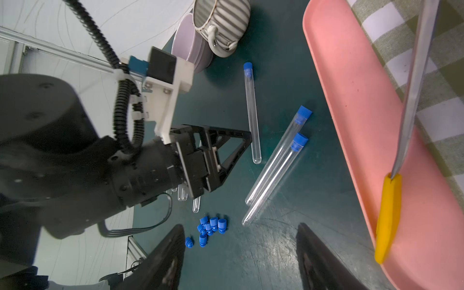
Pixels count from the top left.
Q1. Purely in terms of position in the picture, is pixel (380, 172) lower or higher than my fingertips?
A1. Higher.

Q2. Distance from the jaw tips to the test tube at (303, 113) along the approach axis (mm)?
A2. 138mm.

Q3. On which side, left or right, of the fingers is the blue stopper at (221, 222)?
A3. Left.

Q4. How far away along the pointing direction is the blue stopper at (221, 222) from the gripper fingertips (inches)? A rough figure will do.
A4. 5in.

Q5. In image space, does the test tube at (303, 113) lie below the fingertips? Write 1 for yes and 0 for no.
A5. 0.

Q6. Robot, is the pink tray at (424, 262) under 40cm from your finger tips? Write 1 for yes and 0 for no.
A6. 1

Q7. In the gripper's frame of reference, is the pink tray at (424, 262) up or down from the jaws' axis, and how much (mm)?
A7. 52mm down.

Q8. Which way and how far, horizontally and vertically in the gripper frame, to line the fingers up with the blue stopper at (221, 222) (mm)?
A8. 31mm left; 166mm down.

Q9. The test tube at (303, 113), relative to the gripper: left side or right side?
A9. Right.

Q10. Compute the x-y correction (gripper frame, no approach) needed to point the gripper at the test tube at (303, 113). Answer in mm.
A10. 82mm right; 25mm up.

